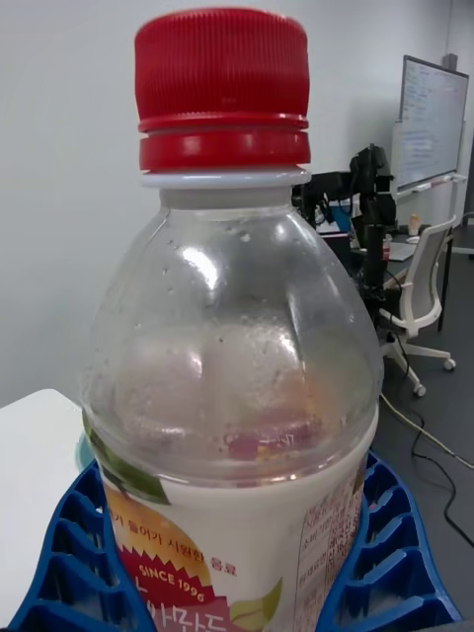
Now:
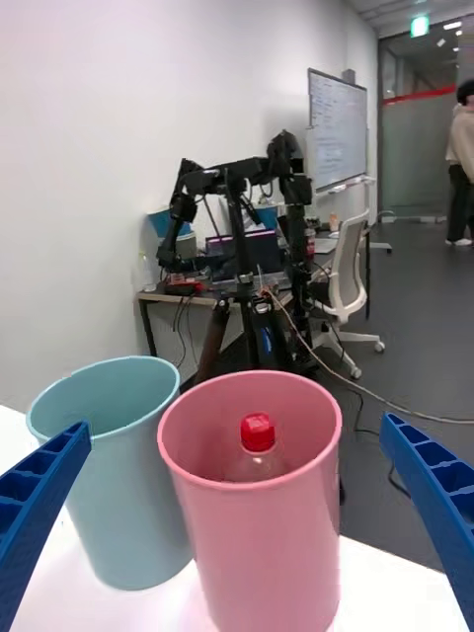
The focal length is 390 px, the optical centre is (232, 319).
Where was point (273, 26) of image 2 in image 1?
[370, 7]
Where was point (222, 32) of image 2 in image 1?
[314, 16]
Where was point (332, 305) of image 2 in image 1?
[401, 317]
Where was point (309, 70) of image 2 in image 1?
[406, 57]
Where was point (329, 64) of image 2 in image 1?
[429, 48]
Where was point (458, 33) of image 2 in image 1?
out of view
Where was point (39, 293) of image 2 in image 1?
[107, 280]
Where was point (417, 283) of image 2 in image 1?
out of view
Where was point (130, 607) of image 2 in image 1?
out of view
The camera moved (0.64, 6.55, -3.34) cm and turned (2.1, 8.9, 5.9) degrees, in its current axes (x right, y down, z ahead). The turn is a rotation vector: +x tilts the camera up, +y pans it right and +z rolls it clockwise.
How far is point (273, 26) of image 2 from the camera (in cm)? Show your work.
Match in image 1: (370, 7)
Lens distortion: too large to triangulate
Depth ≈ 289.6 cm
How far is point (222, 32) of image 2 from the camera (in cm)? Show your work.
Match in image 1: (314, 16)
Lens distortion: too large to triangulate
Depth ≈ 238.1 cm
